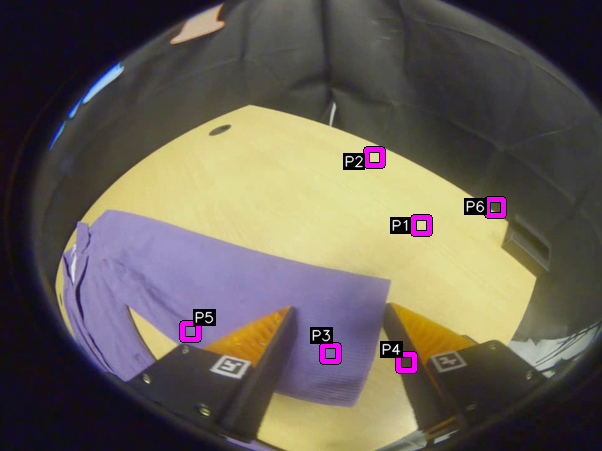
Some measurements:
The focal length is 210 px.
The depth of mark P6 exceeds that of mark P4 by 26.5 cm.
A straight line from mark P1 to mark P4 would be 15.2 cm long.
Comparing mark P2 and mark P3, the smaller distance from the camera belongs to mark P3.
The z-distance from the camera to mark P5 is 13.8 cm.
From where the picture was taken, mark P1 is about 17.7 cm away.
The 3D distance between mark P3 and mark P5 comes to 12.4 cm.
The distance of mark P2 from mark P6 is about 40.7 cm.
